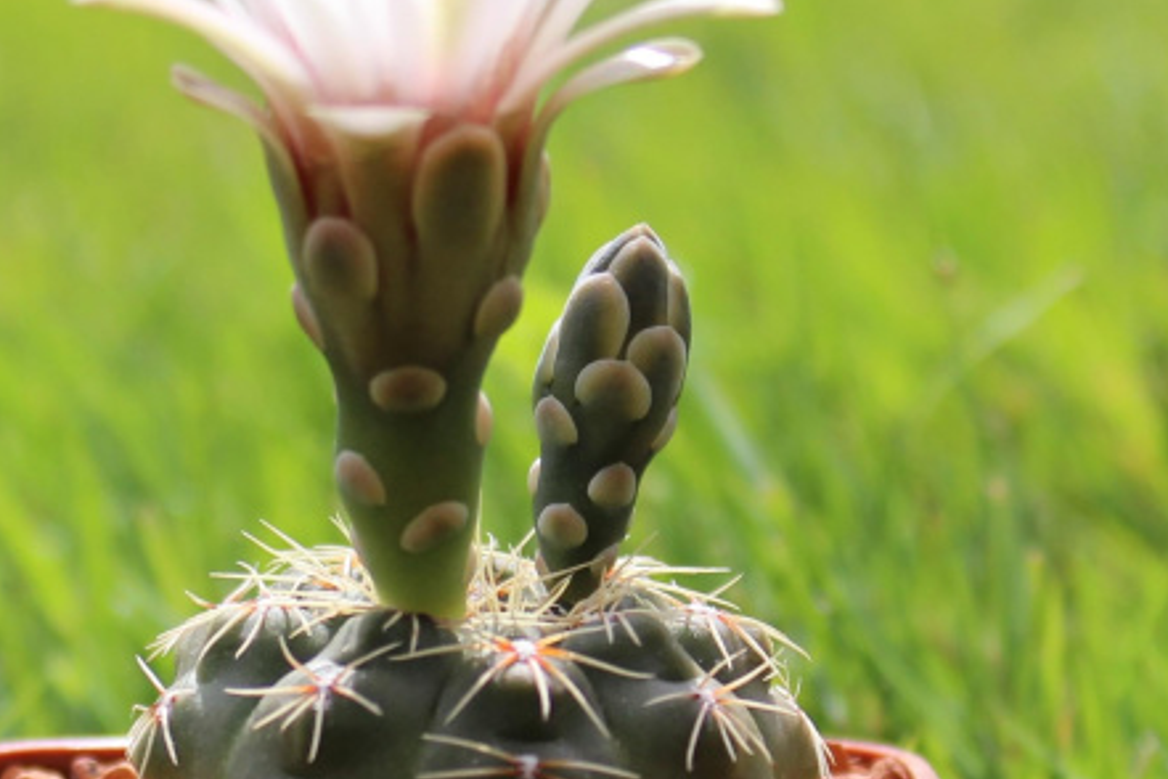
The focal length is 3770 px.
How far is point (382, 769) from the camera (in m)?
0.23
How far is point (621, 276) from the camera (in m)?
0.24
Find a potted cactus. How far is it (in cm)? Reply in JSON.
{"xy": [435, 621], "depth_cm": 23.3}
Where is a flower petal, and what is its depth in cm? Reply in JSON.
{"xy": [668, 9], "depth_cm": 21.1}
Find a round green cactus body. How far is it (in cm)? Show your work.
Position in the image: (475, 743)
Endpoints: (131, 743), (819, 743)
Apparent span = 819 - 131 = 688 px
Actual span ~ 4.2 cm
Depth = focal length * actual span / apparent span = 3770 * 4.2 / 688 = 23.0 cm
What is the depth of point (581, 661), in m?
0.23
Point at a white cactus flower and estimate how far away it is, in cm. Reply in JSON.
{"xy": [411, 54], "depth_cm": 21.7}
